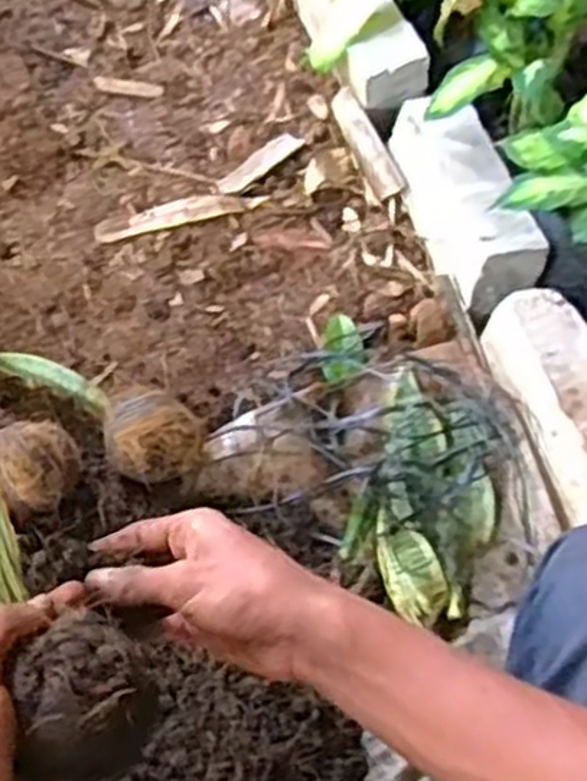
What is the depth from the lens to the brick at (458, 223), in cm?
113.1
